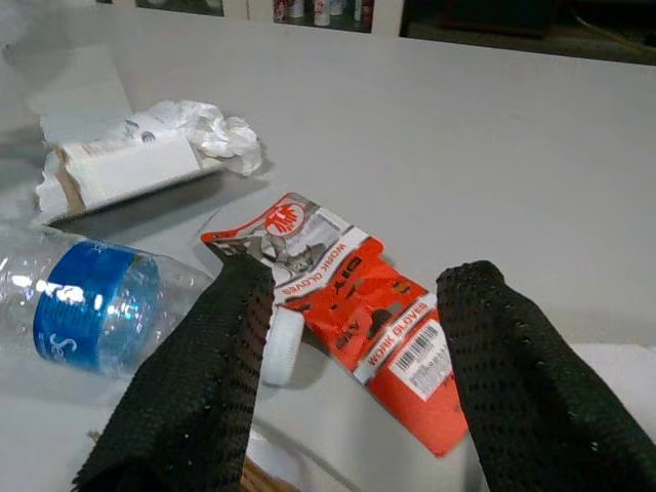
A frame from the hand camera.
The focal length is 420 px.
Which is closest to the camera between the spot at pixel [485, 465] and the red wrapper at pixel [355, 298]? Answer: the spot at pixel [485, 465]
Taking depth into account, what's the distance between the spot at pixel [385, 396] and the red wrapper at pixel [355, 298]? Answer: 4.6 cm
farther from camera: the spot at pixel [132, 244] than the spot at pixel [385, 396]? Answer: yes
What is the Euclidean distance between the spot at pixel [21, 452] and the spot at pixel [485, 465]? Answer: 16.6 cm
